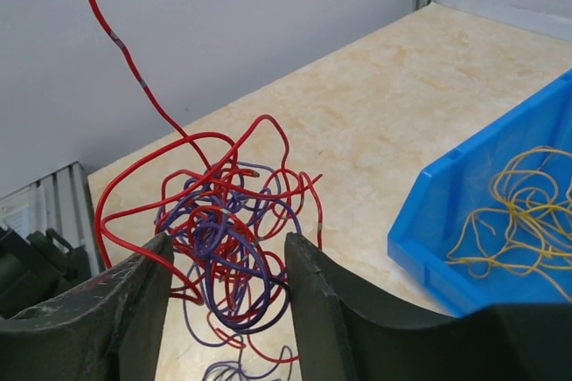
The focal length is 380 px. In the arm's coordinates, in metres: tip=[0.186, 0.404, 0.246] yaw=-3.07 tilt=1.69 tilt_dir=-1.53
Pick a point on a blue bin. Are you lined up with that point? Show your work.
Blue bin: pixel (561, 120)
Going straight down, the gripper lands: below the picture
Offset right in the picture ≈ 0.280 m
Offset up in the picture ≈ 0.205 m
Picture right, in the arm's axes = (cos(yaw), sin(yaw)) = (cos(-3.07), sin(-3.07)) = (-0.997, -0.072)
Picture up, in the arm's axes = (-sin(yaw), cos(yaw)) = (0.072, -0.997)
Move = offset right · picture right + offset up · picture up = 0.280 · (-0.997, -0.072) + 0.205 · (0.072, -0.997) = (-0.264, -0.225) m
New position = tip + move = (0.186, 0.404) + (-0.264, -0.225) = (-0.078, 0.179) m
Distance to move = √((-0.264)² + (-0.225)²) = 0.347 m
Lined up (within 0.02 m)? 0.347 ≥ 0.02, so no
